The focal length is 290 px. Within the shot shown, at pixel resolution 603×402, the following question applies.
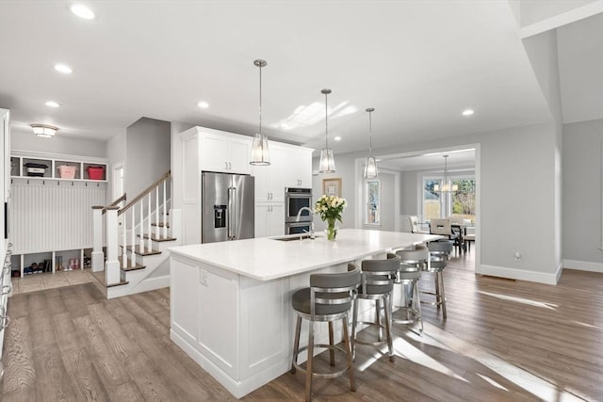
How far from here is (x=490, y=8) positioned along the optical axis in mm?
1966

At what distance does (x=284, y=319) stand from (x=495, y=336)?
7.08 ft

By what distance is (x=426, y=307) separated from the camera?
3.68 m

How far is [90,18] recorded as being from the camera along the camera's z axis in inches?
80.4

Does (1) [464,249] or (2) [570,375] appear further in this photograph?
(1) [464,249]

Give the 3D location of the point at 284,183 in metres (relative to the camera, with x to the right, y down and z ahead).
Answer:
(-0.33, -0.34, 5.49)

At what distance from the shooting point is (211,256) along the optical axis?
7.62 ft

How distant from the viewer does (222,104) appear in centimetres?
383

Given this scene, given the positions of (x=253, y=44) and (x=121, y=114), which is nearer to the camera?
(x=253, y=44)

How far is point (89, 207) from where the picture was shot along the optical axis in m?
6.16

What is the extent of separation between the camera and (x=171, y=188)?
4688mm

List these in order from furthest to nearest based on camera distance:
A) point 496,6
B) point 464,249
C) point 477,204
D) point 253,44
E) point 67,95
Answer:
point 464,249, point 477,204, point 67,95, point 253,44, point 496,6

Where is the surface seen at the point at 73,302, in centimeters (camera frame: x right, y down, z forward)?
(-298, 133, 383)

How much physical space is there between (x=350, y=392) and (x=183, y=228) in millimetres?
3391

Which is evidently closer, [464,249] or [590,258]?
[590,258]

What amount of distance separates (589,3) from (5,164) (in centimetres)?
563

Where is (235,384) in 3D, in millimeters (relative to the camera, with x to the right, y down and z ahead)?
(-457, 1264, 2012)

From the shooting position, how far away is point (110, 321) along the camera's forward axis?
3.22 m

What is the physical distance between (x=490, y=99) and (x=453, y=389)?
331 centimetres

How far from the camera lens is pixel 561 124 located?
5.55 metres

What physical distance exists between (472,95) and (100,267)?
6.31m

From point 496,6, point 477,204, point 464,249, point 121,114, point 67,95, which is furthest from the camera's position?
point 464,249

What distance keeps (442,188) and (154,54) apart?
9060mm
